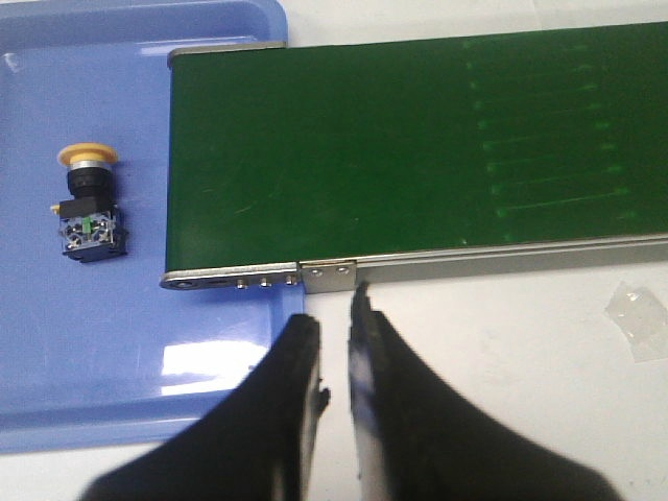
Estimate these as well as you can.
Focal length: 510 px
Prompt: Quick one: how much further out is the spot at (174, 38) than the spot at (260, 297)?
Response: 7.7 centimeters

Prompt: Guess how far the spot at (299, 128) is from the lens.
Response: 32.4 centimeters

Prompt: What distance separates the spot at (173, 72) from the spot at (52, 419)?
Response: 23.0 centimeters

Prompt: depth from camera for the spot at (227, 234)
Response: 30.0 centimeters

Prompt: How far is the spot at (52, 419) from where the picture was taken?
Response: 31.5 centimeters

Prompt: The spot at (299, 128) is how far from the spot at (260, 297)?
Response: 11.7 centimeters

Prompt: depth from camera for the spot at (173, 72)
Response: 34.0 centimeters

